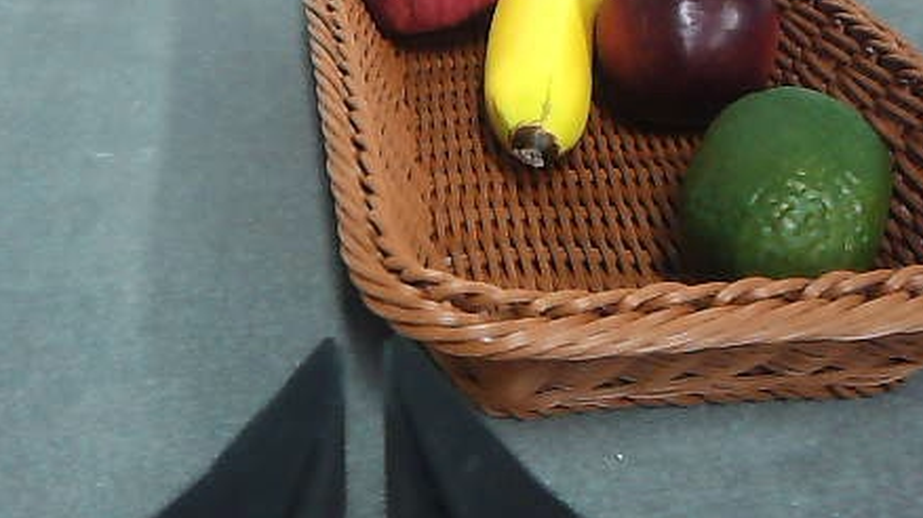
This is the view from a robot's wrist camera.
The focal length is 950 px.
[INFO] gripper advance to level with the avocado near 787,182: 13.6 cm
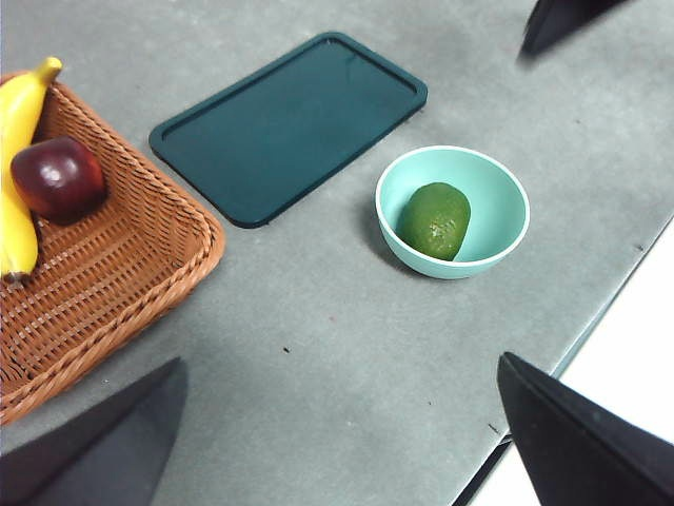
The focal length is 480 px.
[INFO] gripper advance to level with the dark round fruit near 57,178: 25.9 cm
